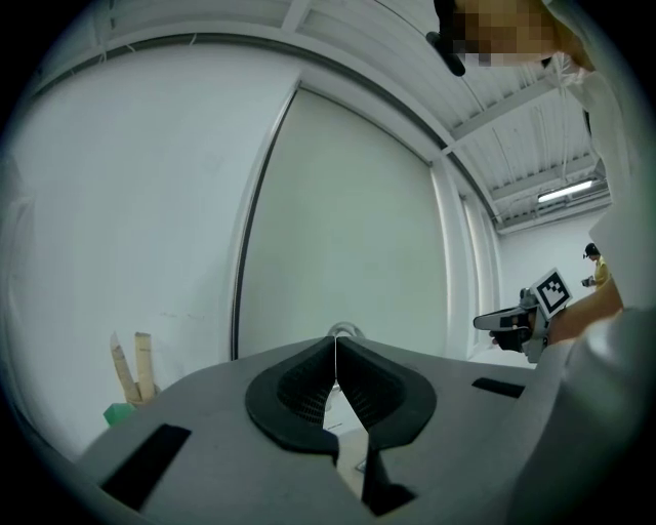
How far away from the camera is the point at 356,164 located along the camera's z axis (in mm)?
839

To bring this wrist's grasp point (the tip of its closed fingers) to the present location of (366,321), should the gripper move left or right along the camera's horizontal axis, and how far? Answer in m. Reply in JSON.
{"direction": "right", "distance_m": 0.153}

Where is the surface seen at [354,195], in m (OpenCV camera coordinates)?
(0.121, -0.347, 0.776)

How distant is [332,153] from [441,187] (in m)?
1.308

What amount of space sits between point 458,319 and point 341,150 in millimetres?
1577

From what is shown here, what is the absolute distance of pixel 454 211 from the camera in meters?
1.236

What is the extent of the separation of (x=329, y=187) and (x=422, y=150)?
4.720ft

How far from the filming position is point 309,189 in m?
0.655

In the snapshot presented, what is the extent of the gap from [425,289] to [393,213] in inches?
21.60

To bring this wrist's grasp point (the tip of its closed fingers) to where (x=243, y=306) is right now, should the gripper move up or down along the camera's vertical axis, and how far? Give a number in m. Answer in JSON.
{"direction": "down", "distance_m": 0.095}

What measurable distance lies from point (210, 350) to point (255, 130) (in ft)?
2.256

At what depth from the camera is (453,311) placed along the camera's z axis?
1.111 metres

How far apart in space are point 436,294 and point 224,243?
1263mm

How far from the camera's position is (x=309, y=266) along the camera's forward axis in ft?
1.944

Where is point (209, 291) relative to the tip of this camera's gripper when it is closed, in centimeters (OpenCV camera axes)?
(-29.6, 2.0, 20.0)

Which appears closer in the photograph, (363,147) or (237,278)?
(237,278)

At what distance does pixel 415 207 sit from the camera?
1067 millimetres

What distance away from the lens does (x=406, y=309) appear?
0.811 m

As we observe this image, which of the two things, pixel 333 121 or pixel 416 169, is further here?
pixel 416 169

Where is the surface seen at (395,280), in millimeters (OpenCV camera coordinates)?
(348, 105, 804)

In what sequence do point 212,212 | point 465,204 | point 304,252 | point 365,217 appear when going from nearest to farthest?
point 212,212
point 304,252
point 365,217
point 465,204

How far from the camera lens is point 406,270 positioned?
869mm

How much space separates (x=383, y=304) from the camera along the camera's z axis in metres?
0.736

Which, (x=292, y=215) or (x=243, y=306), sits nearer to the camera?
(x=243, y=306)

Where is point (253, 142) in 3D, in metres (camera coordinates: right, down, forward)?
(-0.259, -0.399, 0.412)

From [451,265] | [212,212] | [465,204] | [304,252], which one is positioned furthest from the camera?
[465,204]

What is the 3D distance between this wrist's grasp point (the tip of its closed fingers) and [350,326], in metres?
0.210
